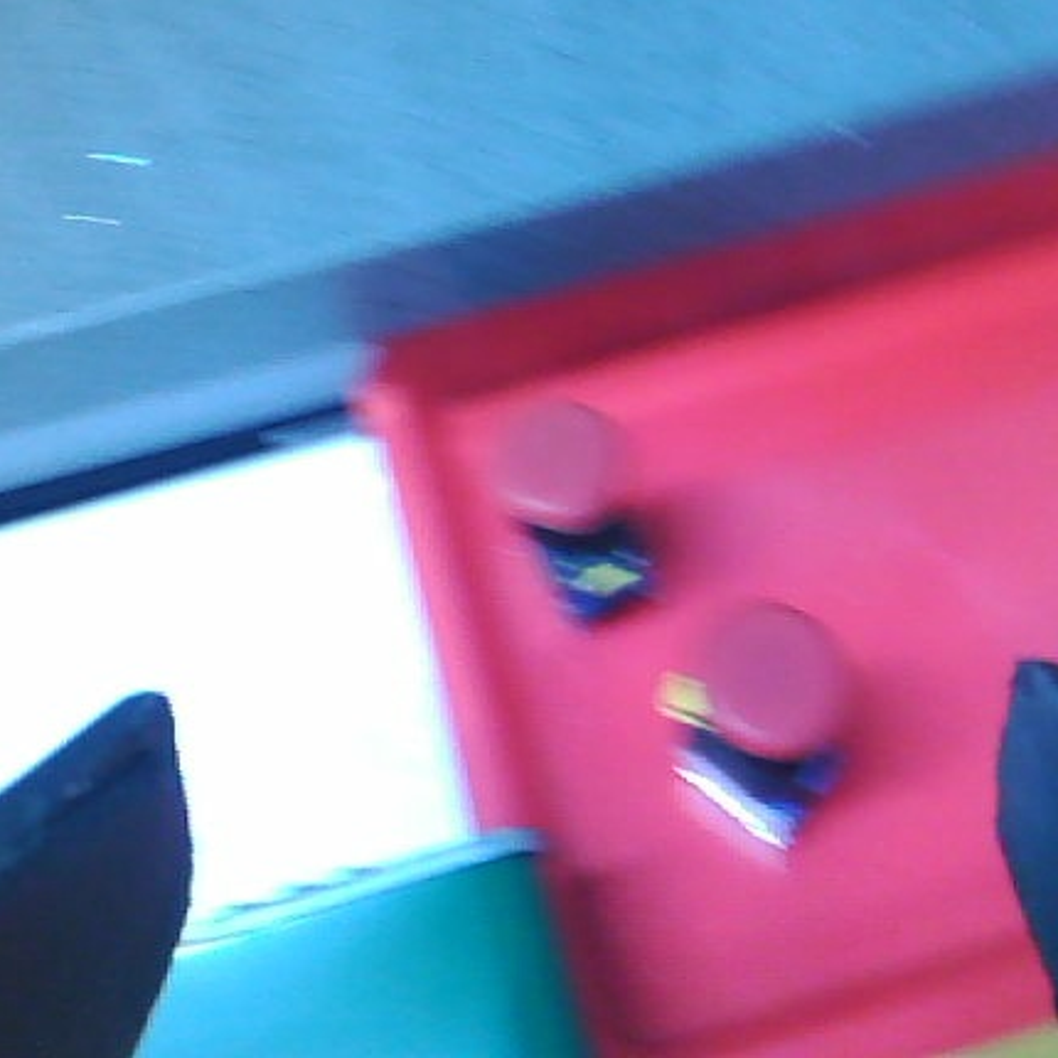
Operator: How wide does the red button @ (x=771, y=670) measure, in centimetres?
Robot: About 3.4 cm, judging by the image.
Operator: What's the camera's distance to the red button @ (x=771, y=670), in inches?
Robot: The depth is 11.5 in.
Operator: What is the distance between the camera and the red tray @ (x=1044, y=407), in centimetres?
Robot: The red tray @ (x=1044, y=407) sits about 41.2 cm away.
